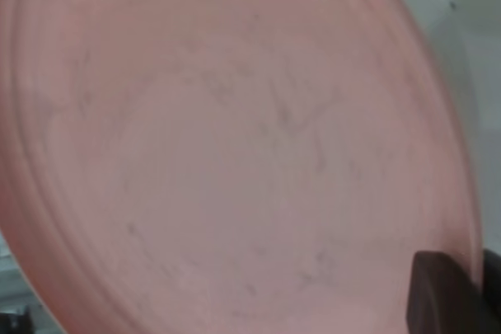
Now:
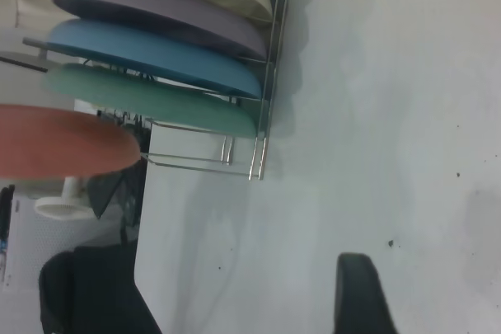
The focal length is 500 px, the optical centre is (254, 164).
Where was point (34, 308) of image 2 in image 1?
out of view
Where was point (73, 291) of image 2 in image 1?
out of view
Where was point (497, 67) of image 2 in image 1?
out of view
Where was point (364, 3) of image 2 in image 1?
out of view
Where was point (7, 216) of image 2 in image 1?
out of view
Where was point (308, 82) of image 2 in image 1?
out of view
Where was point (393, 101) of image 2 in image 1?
out of view
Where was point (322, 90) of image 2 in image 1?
out of view
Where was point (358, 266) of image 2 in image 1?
on the gripper
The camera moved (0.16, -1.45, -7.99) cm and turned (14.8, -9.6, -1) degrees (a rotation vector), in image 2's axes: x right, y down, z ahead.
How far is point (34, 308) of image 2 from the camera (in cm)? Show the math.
In image 1: out of view, so can't triangulate
Depth by eye ≈ 260.5 cm
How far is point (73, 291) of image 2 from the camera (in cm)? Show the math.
In image 1: out of view, so can't triangulate
Depth by eye ≈ 233.1 cm
